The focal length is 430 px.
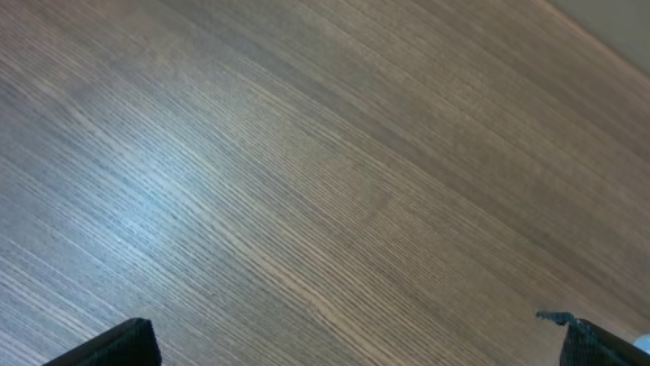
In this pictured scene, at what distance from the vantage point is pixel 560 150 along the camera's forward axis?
1.123ft

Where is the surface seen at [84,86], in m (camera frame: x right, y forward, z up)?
(-0.157, 0.293, 0.063)

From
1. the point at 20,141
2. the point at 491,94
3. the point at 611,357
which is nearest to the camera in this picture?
the point at 611,357

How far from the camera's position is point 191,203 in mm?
276

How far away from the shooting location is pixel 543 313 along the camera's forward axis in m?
0.28

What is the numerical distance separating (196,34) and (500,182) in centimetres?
25.5

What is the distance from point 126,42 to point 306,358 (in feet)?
0.81

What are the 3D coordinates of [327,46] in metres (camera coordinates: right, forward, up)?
(0.003, 0.338, 0.108)

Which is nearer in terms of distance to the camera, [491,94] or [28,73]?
[28,73]

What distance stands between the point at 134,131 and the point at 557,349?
32.3cm

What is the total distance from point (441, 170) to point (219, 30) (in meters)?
0.20

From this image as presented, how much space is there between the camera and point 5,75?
0.29 meters

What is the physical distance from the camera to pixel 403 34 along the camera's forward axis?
357 millimetres

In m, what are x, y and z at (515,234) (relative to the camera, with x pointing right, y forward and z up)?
(0.144, 0.307, -0.039)

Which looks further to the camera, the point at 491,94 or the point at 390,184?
the point at 491,94

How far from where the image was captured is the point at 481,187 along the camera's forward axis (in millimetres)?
316

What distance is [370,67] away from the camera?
33.8 cm

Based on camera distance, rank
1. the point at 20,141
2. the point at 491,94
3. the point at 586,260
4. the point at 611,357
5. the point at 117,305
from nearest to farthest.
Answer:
the point at 611,357 → the point at 117,305 → the point at 20,141 → the point at 586,260 → the point at 491,94

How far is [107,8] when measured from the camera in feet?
1.04

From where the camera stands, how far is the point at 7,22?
0.987 ft

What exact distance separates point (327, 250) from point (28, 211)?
177 millimetres

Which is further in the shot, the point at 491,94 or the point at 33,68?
the point at 491,94

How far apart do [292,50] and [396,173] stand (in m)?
0.12
